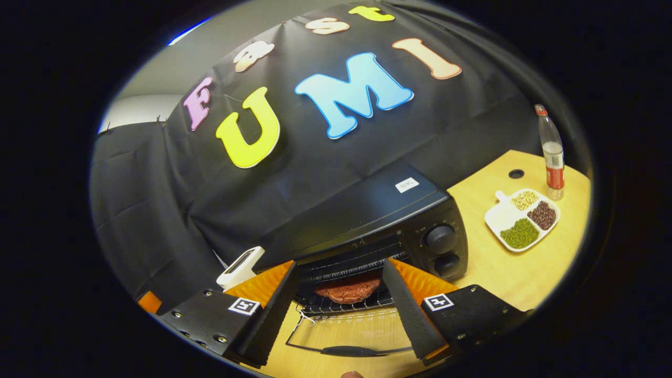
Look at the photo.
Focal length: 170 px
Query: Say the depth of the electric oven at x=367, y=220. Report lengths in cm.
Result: 20.4
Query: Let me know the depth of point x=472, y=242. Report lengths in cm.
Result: 24.9
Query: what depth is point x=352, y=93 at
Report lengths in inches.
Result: 18.4
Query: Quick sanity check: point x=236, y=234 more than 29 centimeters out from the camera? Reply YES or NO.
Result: YES.
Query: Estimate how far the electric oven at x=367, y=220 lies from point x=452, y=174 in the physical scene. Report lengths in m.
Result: 0.466
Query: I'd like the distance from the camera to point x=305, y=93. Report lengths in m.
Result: 0.497
